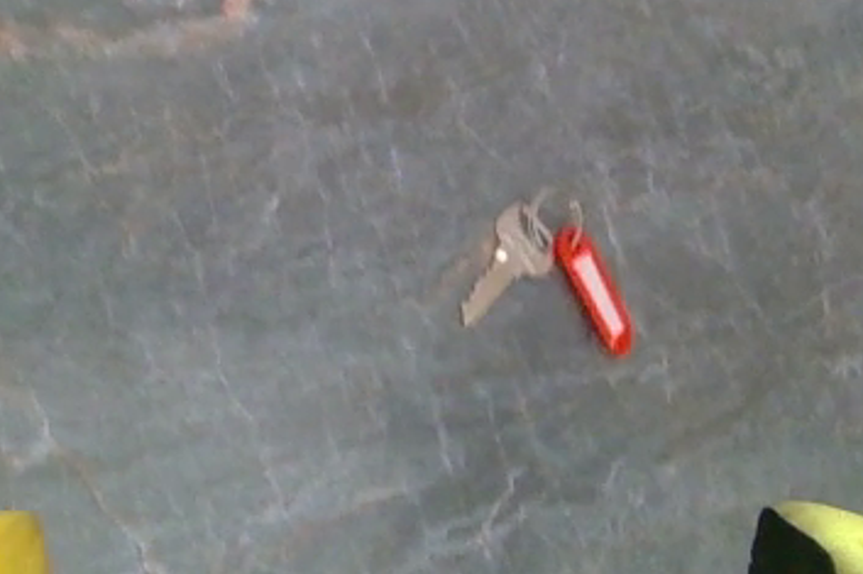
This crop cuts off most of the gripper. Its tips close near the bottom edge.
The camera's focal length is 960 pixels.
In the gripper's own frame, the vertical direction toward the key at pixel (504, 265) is down.
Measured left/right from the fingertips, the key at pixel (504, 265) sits 3.5 cm to the right.
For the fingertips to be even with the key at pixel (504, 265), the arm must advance 20.8 cm.
